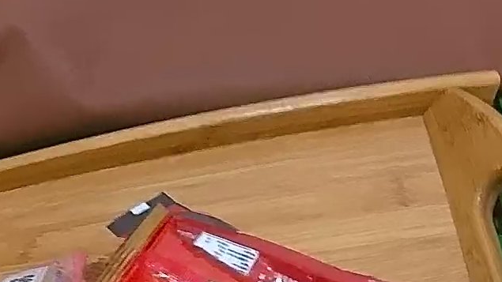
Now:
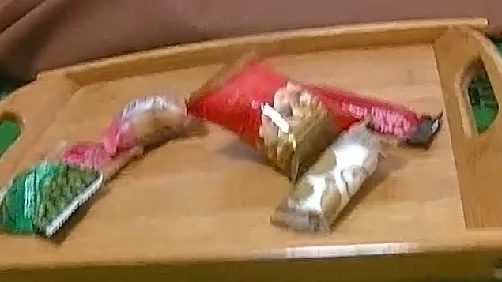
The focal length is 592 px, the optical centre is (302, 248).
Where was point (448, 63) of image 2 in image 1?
[457, 168]
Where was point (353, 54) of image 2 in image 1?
[311, 144]
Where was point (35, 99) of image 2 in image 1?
out of view
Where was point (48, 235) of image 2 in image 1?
out of view
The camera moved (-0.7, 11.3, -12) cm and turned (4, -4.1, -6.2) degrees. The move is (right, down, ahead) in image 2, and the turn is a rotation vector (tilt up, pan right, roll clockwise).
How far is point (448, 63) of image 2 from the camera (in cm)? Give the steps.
In image 1: (457, 168)
Lens distortion: too large to triangulate
Depth by eye: about 37.3 cm
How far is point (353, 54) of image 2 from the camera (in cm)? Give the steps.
In image 1: (311, 144)
Lens distortion: too large to triangulate
Depth by eye: about 41.8 cm
